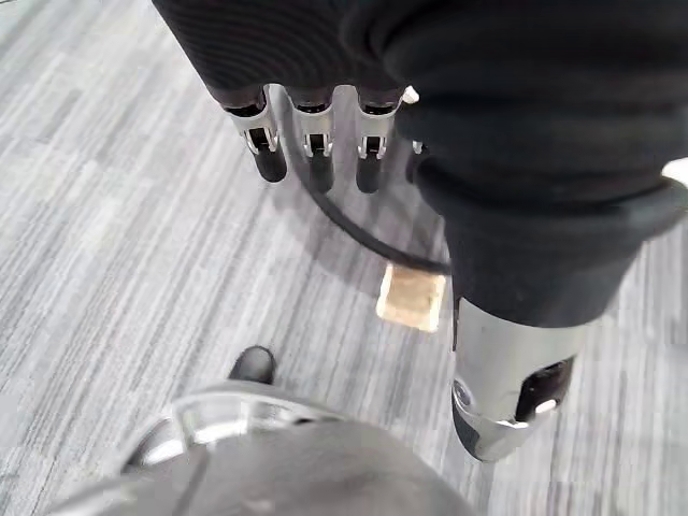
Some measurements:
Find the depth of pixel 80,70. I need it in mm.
It's roughly 577 millimetres from the lens.
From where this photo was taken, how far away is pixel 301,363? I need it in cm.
Estimated at 50.2 centimetres.
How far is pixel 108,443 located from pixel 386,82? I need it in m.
approx 0.583 metres
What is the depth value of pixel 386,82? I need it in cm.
Depth: 7.3 centimetres.
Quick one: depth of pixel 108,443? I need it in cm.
Close to 44.5 centimetres.
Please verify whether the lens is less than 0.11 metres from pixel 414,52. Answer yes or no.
Yes
